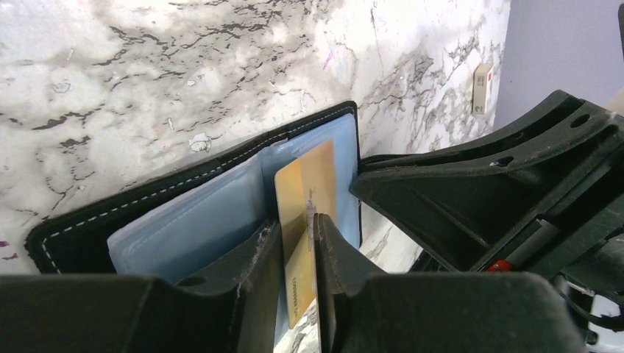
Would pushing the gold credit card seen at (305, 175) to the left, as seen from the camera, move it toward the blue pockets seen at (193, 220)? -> yes
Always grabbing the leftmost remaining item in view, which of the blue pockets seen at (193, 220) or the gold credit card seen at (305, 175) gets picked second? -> the gold credit card
